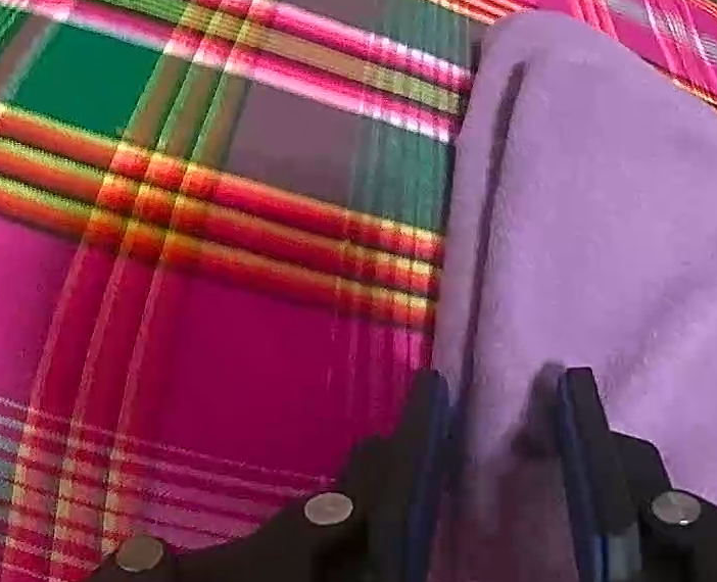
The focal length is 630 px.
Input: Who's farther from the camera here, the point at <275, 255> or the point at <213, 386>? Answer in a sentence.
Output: The point at <275, 255> is more distant.
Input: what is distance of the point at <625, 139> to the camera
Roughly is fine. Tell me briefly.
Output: 159 mm.
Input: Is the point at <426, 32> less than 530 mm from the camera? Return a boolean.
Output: true
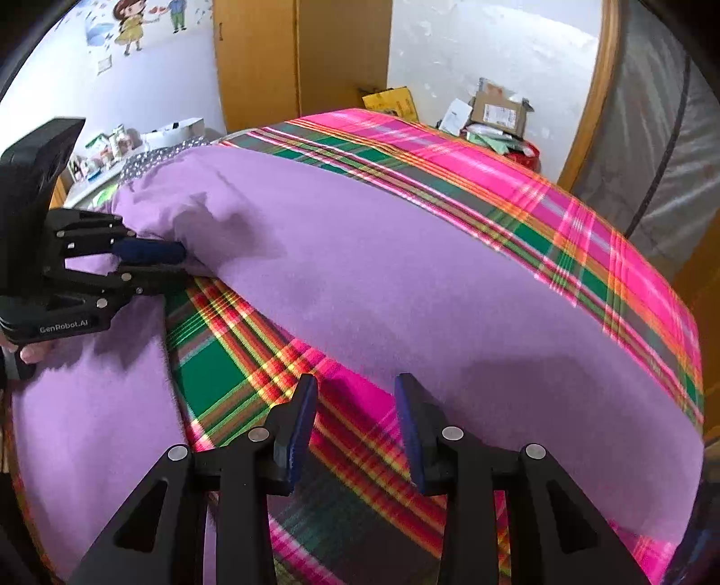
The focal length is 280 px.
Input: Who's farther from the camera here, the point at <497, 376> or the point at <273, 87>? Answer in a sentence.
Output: The point at <273, 87> is more distant.
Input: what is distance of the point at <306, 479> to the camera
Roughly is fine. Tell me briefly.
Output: 107 mm.
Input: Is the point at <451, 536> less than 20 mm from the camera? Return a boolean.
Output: false
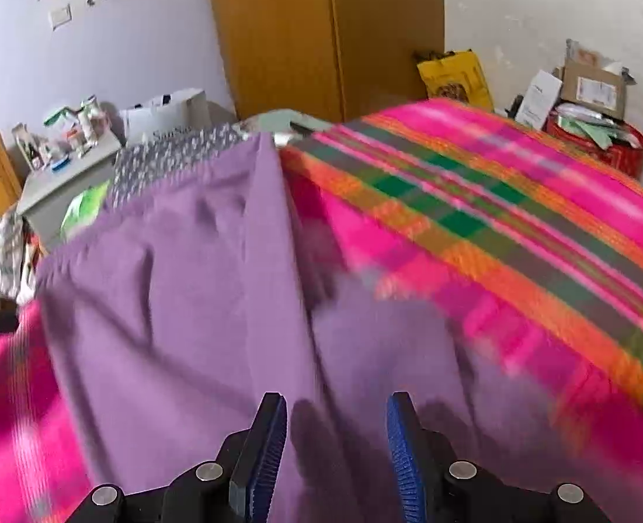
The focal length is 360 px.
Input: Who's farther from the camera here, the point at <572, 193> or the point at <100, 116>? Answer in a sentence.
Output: The point at <100, 116> is more distant.
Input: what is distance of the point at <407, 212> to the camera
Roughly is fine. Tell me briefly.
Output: 293 mm.
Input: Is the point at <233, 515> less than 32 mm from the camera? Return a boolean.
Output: false
